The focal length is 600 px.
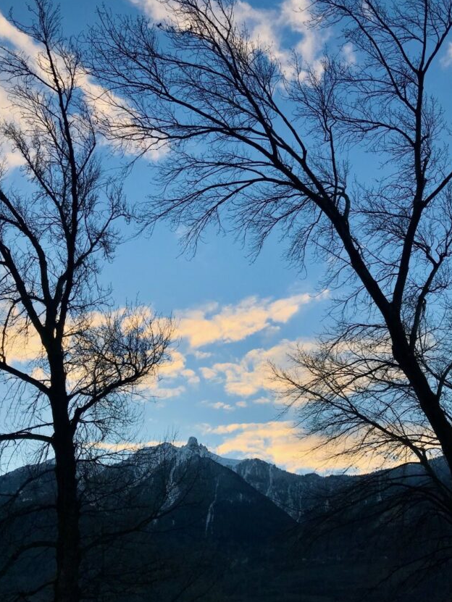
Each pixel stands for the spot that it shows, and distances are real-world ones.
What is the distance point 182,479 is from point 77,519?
162 cm

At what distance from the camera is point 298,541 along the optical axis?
7.00 m

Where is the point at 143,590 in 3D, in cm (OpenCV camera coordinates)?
(-109, 382, 805)

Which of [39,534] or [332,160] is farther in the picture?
[39,534]

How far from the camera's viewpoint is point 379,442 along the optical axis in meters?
7.48

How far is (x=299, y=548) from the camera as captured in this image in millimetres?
6952

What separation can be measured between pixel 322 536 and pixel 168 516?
241 centimetres

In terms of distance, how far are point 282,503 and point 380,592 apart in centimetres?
172

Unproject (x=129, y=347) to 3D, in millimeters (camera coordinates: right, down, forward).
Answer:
(-1254, 598, 7774)

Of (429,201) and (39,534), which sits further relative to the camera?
(39,534)

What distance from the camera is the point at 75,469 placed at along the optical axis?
7248 mm

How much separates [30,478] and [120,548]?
1.61 m

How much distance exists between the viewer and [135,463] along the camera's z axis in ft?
25.0

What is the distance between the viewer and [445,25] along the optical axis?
6946mm

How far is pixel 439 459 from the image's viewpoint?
306 inches

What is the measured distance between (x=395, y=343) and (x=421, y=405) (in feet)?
2.34

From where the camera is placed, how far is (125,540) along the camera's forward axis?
776 centimetres

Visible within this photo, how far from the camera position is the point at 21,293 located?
26.1 ft

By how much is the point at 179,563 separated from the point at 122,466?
78.6 inches

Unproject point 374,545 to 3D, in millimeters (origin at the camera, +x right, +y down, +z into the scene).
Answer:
(1844, 3031, 7568)
